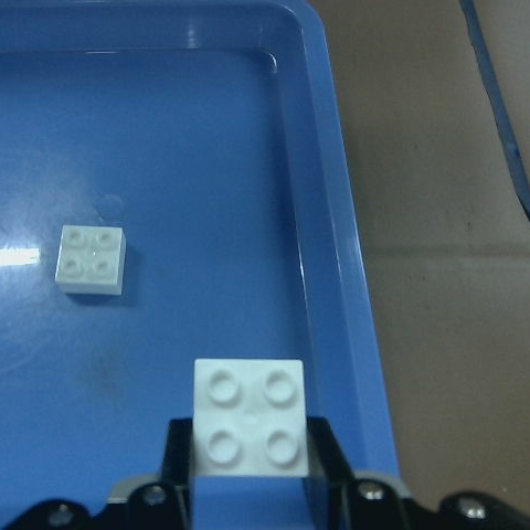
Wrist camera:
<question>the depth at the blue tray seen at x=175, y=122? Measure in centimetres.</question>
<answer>The blue tray seen at x=175, y=122 sits about 32.2 cm away.</answer>
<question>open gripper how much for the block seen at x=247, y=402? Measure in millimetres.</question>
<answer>Around 32 mm, I'd say.</answer>
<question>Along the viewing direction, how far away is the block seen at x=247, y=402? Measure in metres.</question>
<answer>It's 0.150 m away.</answer>
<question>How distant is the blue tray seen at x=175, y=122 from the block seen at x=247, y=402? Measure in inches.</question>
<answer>About 8.6 in apart.</answer>
